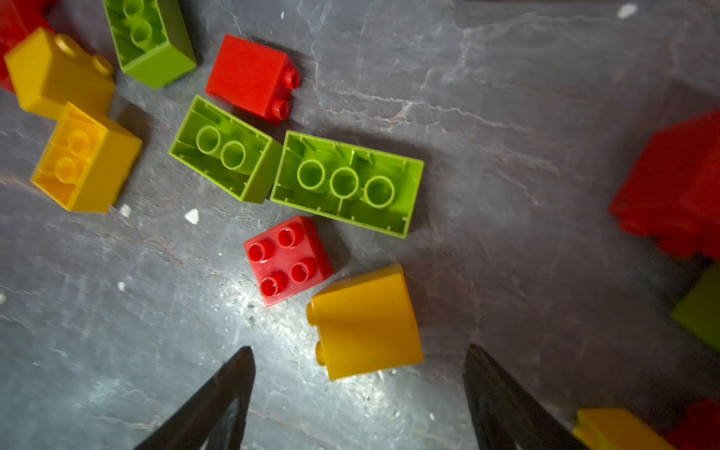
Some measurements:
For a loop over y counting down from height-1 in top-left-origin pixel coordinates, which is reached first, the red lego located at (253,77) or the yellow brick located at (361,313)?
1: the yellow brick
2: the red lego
1
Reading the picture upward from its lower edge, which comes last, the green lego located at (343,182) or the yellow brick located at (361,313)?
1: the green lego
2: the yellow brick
1
